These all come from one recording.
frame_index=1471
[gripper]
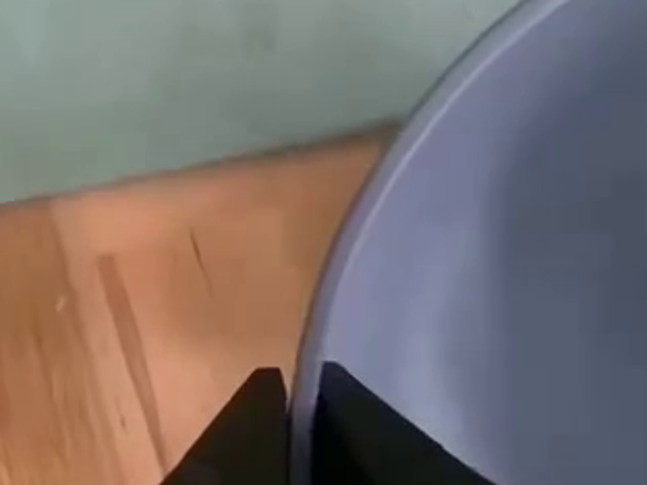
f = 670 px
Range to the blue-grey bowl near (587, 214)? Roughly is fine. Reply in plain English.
Its depth is about 5 inches.

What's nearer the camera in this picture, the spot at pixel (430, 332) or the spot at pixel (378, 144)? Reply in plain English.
The spot at pixel (430, 332), I think.

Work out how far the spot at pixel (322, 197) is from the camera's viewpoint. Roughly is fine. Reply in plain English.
About 6 inches from the camera.

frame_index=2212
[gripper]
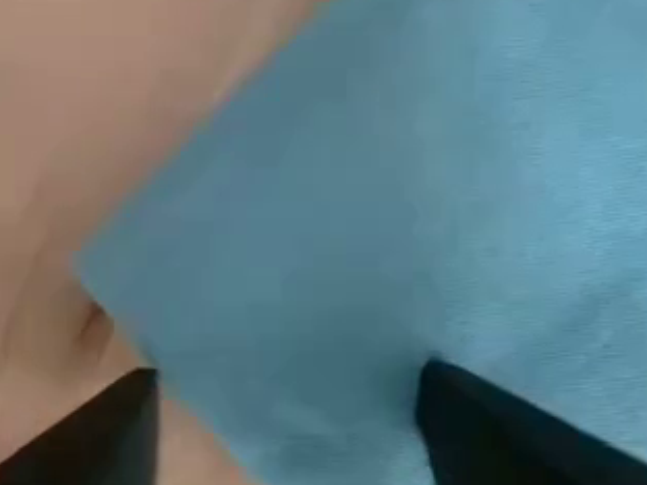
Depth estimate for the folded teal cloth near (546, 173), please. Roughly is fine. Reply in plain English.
About 4 inches.

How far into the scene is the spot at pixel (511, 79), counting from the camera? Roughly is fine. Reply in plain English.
Estimated at 4 inches.

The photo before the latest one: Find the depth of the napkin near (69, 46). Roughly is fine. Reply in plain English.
Its depth is about 6 inches.

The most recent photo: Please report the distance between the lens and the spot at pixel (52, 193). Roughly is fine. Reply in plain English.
Estimated at 3 inches.

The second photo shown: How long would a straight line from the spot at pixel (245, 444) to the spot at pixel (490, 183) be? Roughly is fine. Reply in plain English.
Straight line: 2 inches.

